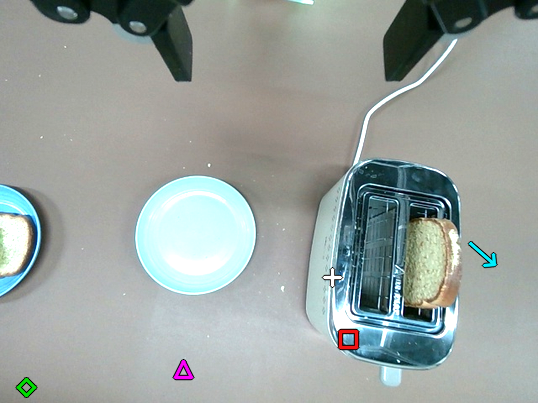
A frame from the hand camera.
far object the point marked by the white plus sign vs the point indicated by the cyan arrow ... point indicated by the cyan arrow
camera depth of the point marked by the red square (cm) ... 36.5
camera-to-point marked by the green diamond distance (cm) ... 50.3
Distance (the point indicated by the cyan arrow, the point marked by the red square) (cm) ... 38.2
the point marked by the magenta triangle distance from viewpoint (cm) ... 51.8
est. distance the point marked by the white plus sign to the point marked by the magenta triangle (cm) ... 30.8
